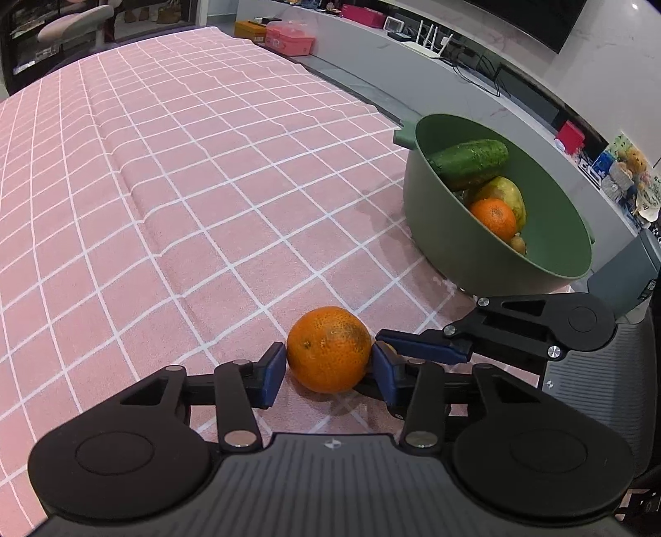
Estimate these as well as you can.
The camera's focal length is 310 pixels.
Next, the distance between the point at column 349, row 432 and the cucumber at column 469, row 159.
~20.6 cm.
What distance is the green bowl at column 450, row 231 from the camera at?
~19.6 cm.
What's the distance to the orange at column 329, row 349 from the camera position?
~13.8 cm.
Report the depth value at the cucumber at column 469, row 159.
~20.6 cm.
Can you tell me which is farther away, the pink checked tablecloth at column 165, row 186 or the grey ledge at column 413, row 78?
The grey ledge.
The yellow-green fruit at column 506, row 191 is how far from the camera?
~24.8 cm.
